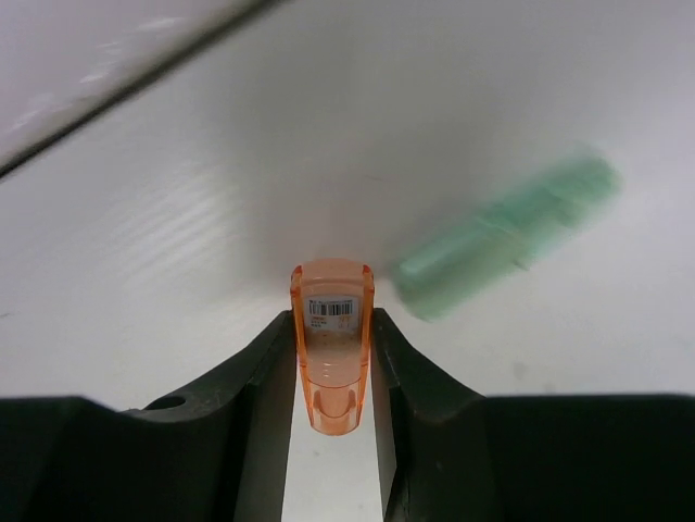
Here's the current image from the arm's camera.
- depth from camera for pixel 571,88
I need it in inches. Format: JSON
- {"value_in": 5.7}
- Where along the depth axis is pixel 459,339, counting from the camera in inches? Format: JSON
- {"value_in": 7.8}
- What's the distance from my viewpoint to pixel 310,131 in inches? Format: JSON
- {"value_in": 5.4}
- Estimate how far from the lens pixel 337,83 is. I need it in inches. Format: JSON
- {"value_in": 5.1}
